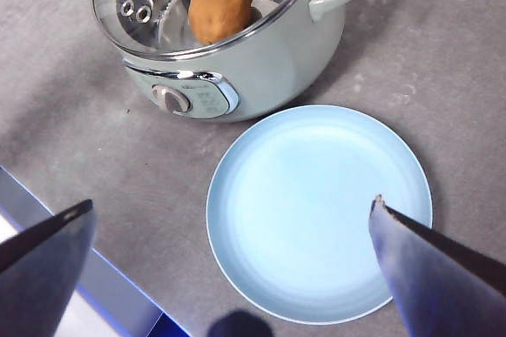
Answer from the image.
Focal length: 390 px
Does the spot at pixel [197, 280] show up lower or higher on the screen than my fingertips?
The spot at pixel [197, 280] is lower in the image.
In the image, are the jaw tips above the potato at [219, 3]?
No.
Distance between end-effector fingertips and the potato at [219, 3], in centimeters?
My estimate: 30.3 cm.
